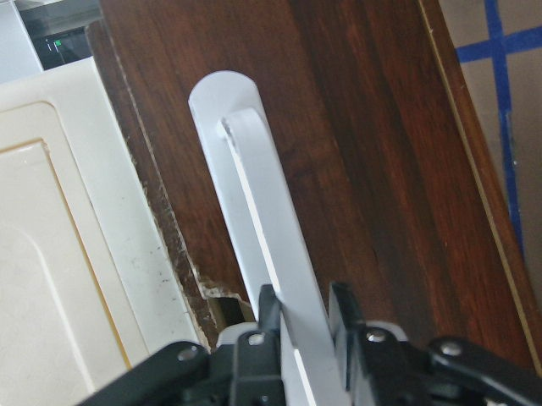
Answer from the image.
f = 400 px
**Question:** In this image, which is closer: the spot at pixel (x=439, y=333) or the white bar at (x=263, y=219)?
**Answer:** The white bar at (x=263, y=219)

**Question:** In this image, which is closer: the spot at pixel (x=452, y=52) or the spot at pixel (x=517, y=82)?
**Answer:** The spot at pixel (x=517, y=82)

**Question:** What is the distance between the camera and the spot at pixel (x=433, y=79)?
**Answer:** 24.5 centimetres

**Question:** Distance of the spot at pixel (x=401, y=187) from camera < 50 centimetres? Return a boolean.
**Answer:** True

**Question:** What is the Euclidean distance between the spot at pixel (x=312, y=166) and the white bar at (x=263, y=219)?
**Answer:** 9.4 centimetres

